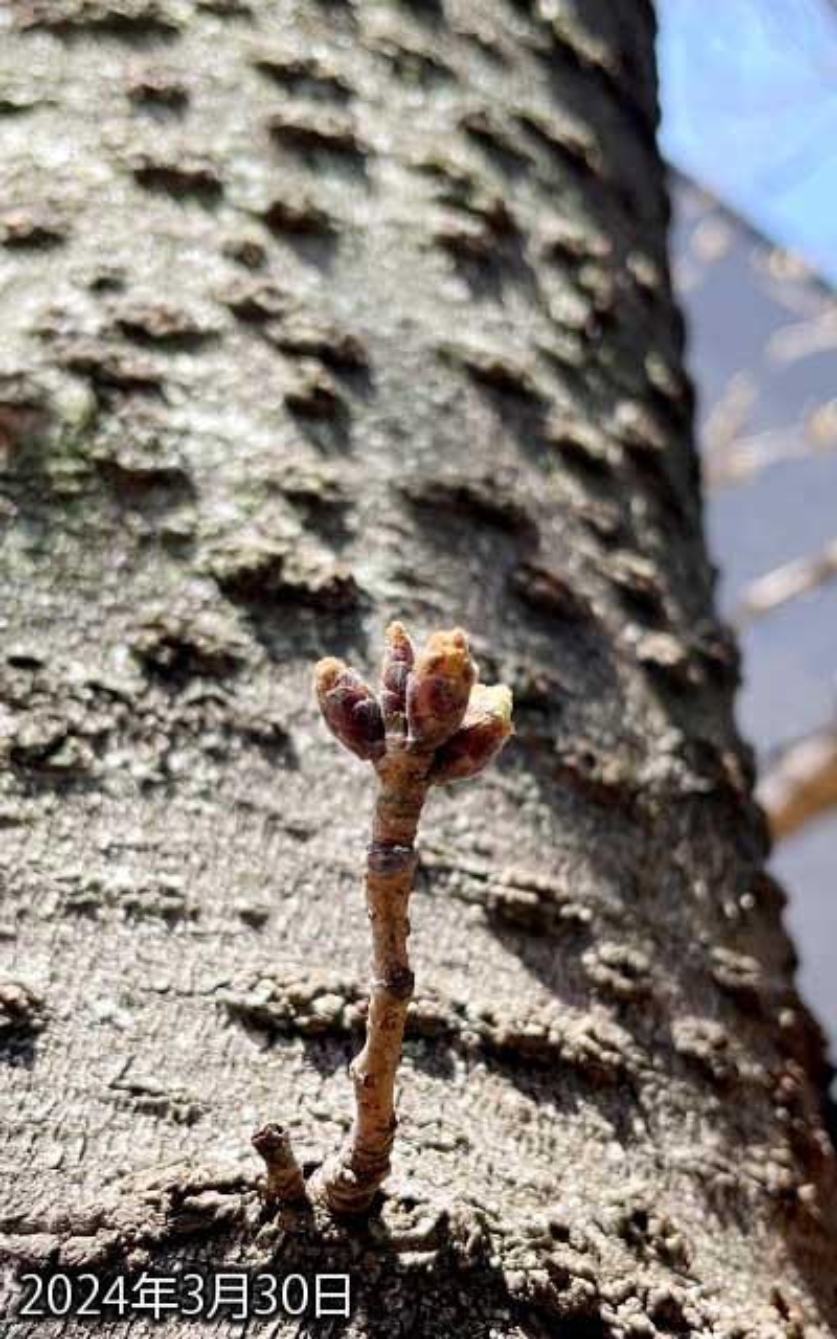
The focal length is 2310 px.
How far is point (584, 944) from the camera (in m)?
0.177
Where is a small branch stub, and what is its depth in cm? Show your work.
Location: (404, 766)
Opposite edges: (354, 1210), (434, 632)
Apparent span = sqrt((434 - 354)^2 + (1210 - 632)^2) = 584 px
Actual span: about 3.4 cm
Distance from the camera = focal length * actual span / apparent span = 2310 * 3.4 / 584 = 13.4 cm
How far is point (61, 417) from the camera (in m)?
0.185
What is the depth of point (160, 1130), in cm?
14.9
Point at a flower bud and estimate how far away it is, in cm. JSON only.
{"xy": [440, 689], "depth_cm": 13.1}
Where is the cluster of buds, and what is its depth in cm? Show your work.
Location: (419, 706)
Opposite edges: (317, 687), (511, 722)
Apparent span = sqrt((511 - 317)^2 + (722 - 687)^2) = 197 px
Actual span: about 1.2 cm
Distance from the camera = focal length * actual span / apparent span = 2310 * 1.2 / 197 = 14.1 cm
